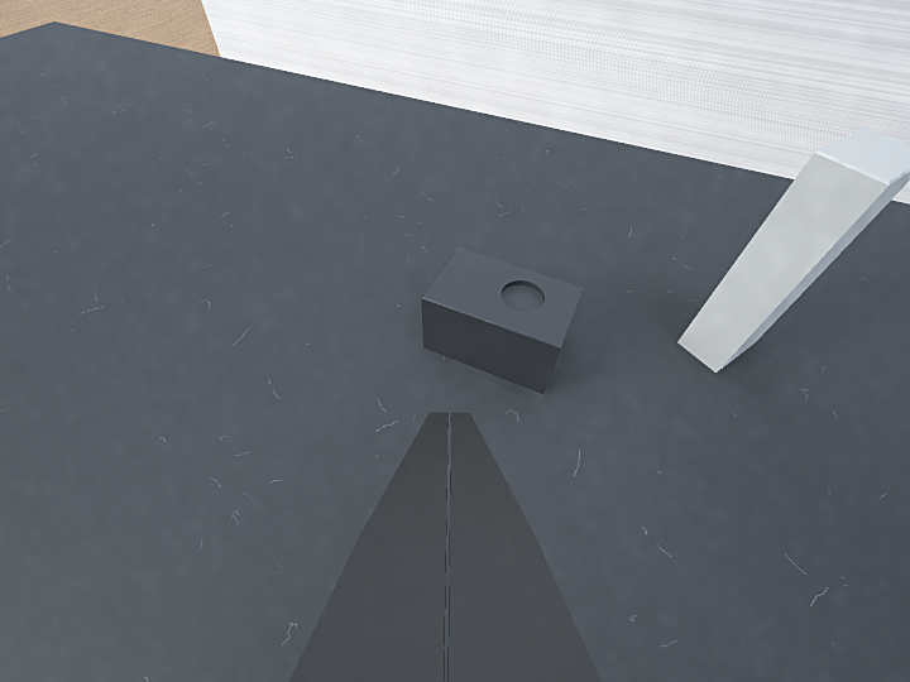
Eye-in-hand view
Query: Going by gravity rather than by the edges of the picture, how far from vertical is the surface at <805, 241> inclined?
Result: 0 deg
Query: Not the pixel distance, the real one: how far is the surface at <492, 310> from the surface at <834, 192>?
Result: 132 millimetres
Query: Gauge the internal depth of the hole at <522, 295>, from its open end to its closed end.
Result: 3 millimetres
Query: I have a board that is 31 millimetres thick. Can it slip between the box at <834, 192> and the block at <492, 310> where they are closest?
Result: Yes
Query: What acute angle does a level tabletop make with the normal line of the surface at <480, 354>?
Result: 0 deg
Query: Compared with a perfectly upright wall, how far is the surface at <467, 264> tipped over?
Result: 90 deg
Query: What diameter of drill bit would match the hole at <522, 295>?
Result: 21 millimetres
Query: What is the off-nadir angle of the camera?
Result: 38 deg
